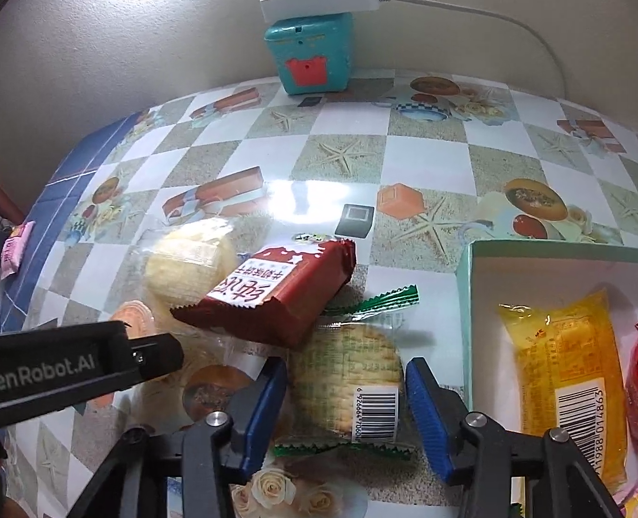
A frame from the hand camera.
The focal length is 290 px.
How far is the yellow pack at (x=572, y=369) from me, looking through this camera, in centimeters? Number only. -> 7.7
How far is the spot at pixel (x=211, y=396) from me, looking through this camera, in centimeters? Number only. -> 14.0
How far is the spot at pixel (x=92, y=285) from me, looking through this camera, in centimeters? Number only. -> 20.4
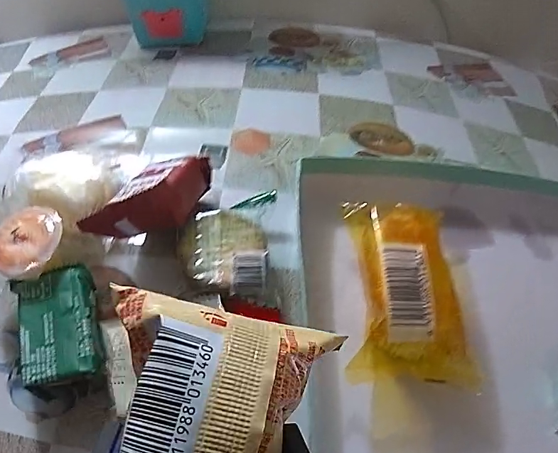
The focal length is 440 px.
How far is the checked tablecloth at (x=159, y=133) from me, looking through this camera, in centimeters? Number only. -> 33.3
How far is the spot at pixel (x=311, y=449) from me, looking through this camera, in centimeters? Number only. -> 19.1
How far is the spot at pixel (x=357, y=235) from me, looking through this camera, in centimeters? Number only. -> 25.1
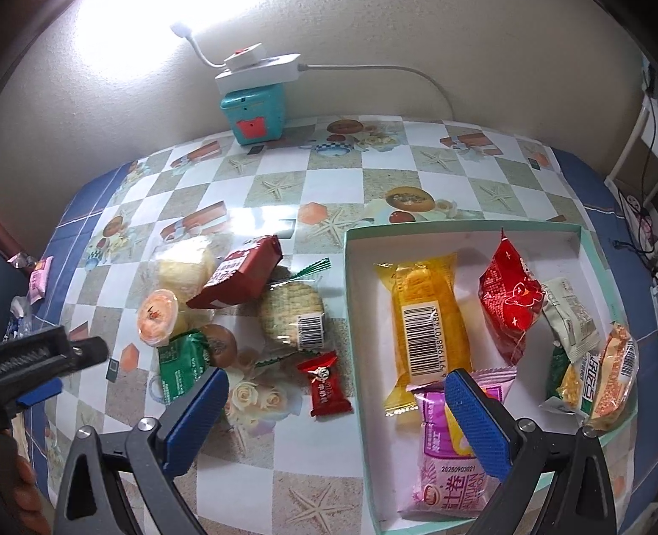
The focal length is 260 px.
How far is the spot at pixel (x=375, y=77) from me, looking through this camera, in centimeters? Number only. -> 31.6
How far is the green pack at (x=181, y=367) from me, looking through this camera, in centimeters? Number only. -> 16.6
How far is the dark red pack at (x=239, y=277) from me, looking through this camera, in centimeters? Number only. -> 16.7
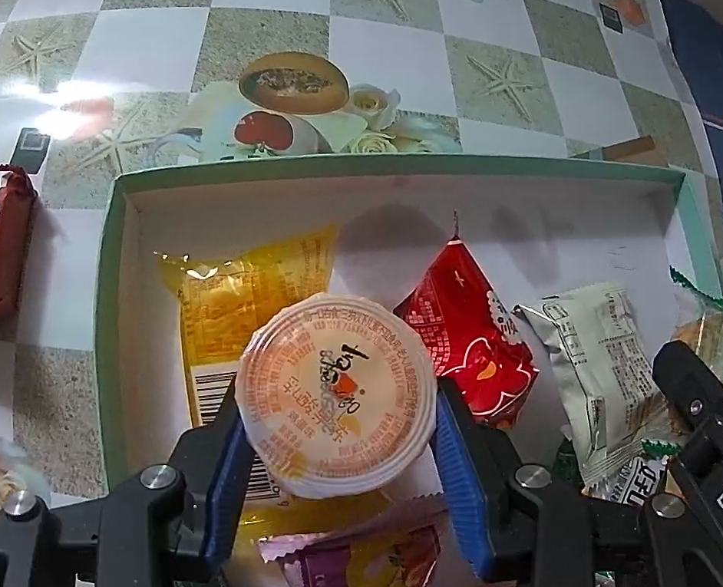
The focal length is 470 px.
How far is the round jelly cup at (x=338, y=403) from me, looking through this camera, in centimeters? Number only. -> 10.6
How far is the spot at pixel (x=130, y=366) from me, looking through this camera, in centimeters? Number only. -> 16.0
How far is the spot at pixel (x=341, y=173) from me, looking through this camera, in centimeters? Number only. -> 18.2
